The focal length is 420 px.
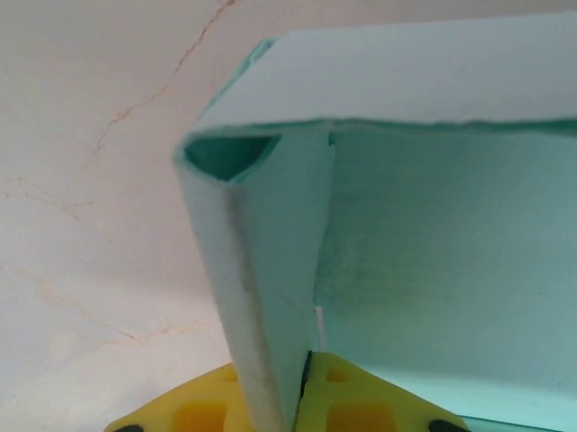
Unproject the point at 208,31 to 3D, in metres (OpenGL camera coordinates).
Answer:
(-0.024, 0.056, -0.125)

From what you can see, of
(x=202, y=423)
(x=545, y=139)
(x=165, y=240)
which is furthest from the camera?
(x=165, y=240)

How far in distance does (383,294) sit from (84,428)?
0.117m

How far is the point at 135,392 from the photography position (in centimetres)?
13.8

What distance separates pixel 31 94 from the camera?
0.143 meters

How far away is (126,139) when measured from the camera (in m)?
0.134

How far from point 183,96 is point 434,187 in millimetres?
79

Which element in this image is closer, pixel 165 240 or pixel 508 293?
pixel 508 293

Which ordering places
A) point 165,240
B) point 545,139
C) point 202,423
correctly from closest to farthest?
1. point 202,423
2. point 545,139
3. point 165,240

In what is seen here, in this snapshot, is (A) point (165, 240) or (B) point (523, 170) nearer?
(B) point (523, 170)

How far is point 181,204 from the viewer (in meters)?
0.130

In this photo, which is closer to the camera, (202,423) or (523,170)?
(202,423)

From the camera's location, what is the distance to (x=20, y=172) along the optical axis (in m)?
0.146

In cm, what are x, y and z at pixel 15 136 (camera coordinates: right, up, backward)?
(-9.8, 2.9, -14.6)

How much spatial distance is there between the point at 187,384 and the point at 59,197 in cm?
9.8

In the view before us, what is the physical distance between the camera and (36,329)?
0.485ft

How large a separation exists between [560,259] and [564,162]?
0.024 meters

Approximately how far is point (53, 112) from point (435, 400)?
0.503ft

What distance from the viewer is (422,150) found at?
107mm

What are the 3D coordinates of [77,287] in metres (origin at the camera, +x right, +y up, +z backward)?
(-0.074, -0.025, -0.142)

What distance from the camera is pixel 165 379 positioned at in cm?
13.5

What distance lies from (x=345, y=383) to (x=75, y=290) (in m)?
0.108

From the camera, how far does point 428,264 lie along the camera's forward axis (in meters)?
0.111
